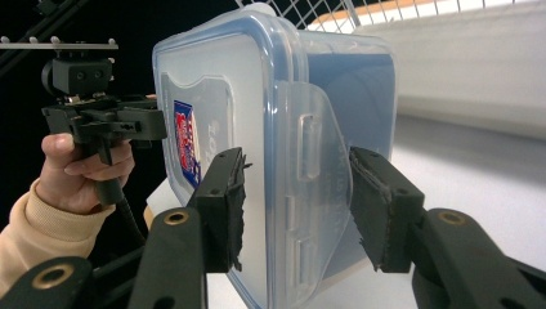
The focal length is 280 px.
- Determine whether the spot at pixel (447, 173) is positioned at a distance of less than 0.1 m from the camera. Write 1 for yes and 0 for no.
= 0
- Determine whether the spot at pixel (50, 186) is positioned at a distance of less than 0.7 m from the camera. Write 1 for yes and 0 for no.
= 1
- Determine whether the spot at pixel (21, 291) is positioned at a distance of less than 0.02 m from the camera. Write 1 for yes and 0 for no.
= 0
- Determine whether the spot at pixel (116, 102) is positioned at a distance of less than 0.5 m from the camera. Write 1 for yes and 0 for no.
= 1
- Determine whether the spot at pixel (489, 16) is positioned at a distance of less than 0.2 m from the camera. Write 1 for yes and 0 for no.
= 0
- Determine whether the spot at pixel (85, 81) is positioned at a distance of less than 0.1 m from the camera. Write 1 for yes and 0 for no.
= 0
